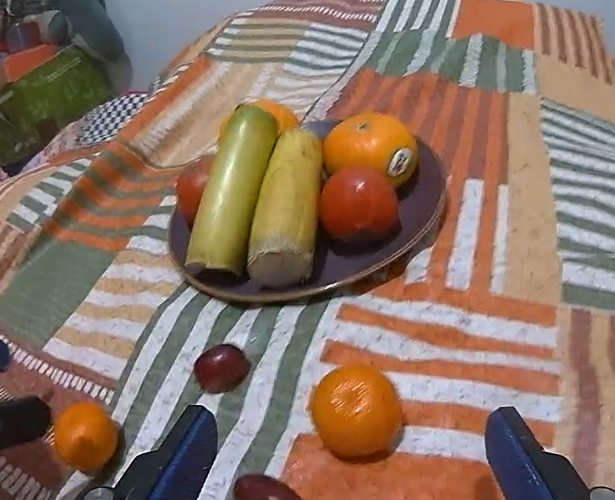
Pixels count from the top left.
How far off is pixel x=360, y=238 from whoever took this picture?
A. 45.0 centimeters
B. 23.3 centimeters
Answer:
B
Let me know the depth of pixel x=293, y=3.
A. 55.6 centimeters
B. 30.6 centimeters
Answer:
A
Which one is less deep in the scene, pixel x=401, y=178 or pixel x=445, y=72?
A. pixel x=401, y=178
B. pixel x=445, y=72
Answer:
A
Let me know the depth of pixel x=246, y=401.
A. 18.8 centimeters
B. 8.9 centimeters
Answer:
A
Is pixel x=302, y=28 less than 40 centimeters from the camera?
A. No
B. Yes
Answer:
A
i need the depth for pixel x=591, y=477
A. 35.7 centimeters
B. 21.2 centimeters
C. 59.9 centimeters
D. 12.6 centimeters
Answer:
D
